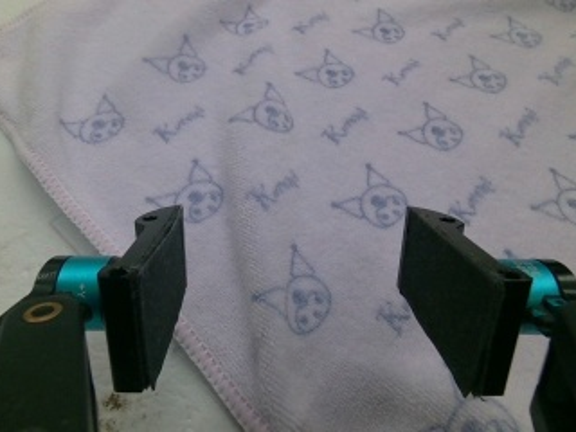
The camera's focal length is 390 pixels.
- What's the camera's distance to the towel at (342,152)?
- ~17.5 cm.
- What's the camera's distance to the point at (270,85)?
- ~19.7 cm.
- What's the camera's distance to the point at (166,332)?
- ~8.1 cm.
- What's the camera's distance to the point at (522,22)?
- ~25.0 cm.
